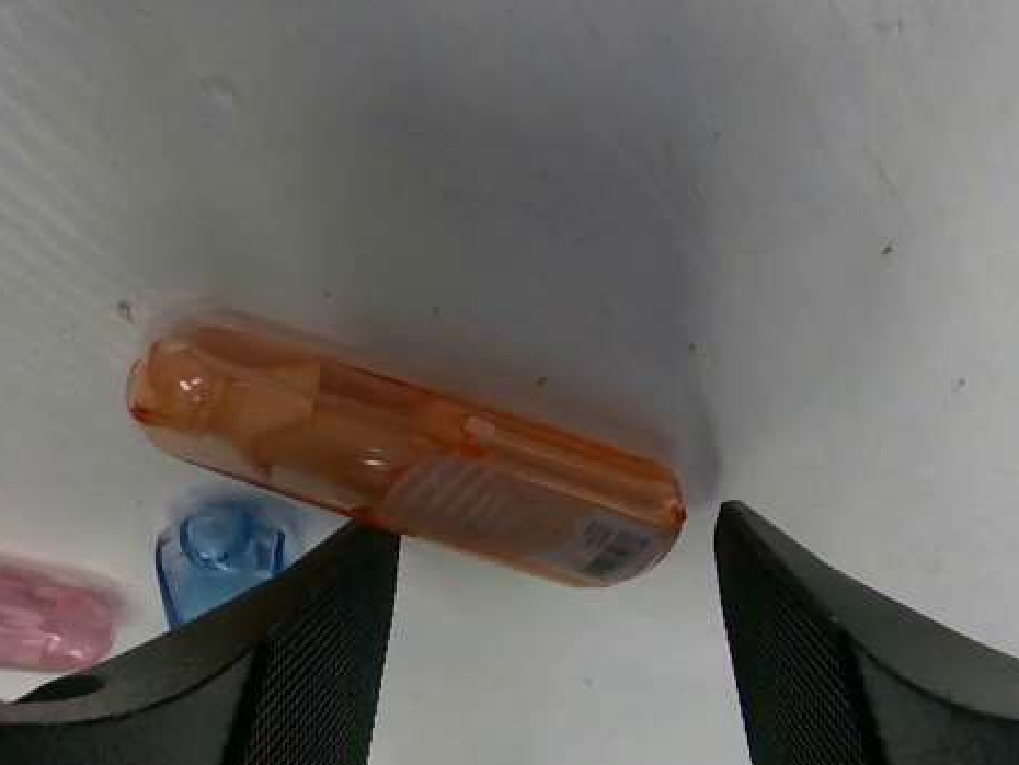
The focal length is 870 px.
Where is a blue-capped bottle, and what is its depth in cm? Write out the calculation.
Location: (224, 551)
Opposite edges: (158, 581), (278, 521)
Apparent size = √((278 − 158)² + (581 − 521)²) = 134 px
Physical size ≈ 2.3 cm
Depth = focal length × physical size ÷ apparent size = 870 × 2.3 ÷ 134 = 14.9 cm
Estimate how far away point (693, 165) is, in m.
0.105
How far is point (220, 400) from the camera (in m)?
0.111
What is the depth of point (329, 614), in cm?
10.3
